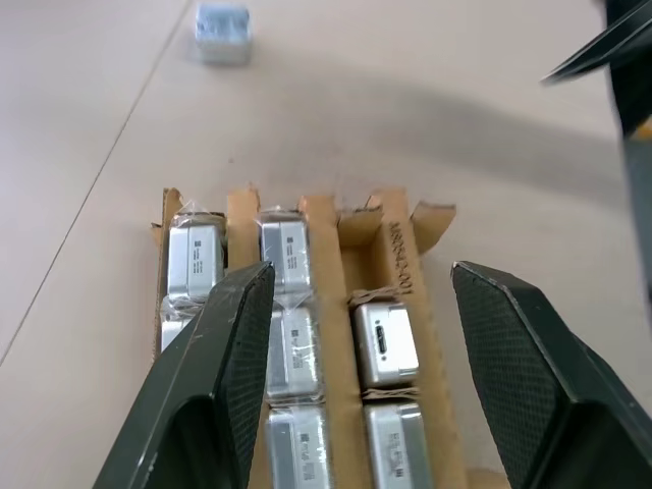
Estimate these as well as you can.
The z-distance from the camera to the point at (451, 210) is 0.229 meters.
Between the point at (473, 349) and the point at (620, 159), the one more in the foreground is the point at (473, 349).
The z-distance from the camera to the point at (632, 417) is 0.056 meters.
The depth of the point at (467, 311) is 0.094 meters.
